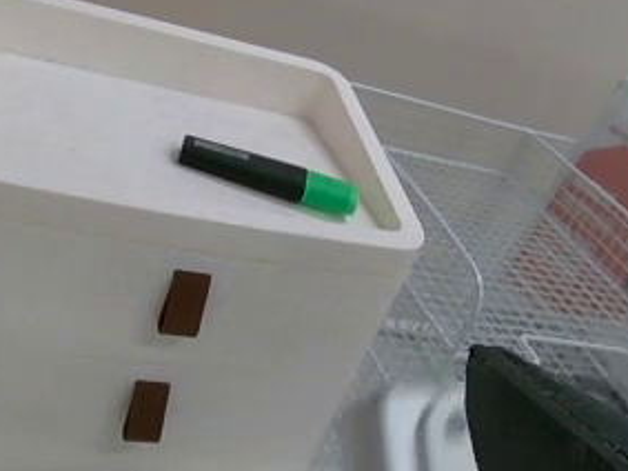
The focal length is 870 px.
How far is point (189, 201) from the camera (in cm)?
43.3
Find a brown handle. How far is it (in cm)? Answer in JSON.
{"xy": [187, 292], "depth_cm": 44.5}
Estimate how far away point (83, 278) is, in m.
0.43
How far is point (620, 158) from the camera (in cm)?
76.7
